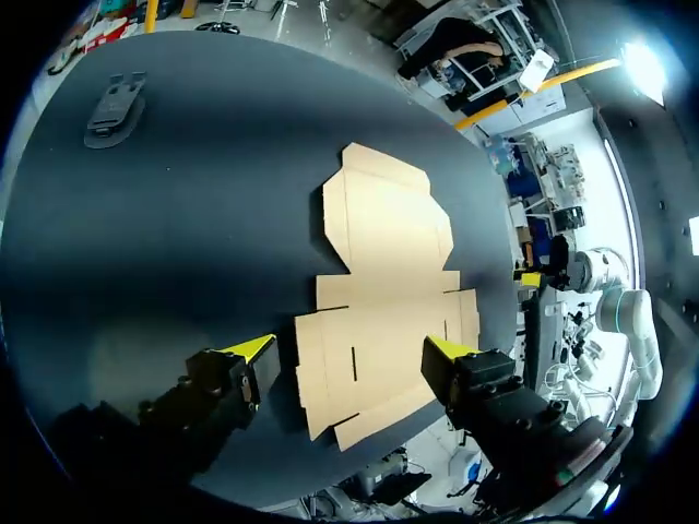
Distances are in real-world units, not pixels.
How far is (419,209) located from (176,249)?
34.0 centimetres

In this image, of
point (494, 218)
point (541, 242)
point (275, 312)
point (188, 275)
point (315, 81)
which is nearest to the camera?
point (188, 275)

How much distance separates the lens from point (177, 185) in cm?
16.8

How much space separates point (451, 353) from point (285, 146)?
0.261 metres

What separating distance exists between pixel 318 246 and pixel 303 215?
0.037m

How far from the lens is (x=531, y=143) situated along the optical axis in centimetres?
295.6

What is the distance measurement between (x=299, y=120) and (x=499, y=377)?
320 mm

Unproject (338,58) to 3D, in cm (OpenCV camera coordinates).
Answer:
(-11.6, -172.8, 146.1)

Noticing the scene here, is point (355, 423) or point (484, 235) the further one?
point (484, 235)

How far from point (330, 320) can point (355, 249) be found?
0.288 feet

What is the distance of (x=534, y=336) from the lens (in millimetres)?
947

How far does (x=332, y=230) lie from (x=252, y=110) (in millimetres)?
183

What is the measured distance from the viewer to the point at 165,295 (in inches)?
5.98

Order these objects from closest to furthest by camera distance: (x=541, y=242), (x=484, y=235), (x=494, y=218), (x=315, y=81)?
(x=315, y=81), (x=484, y=235), (x=494, y=218), (x=541, y=242)

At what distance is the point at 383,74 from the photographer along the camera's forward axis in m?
1.783

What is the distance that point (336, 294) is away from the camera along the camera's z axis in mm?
249

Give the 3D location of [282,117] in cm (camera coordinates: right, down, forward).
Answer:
(-8.7, -17.6, 24.5)

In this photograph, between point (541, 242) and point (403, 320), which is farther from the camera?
point (541, 242)

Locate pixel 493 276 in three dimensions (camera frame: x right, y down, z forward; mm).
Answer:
(365, 53, 513)

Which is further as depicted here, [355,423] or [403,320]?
[403,320]

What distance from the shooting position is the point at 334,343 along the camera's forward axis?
0.237 m

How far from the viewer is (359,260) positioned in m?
0.274

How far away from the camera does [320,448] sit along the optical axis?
0.201 meters
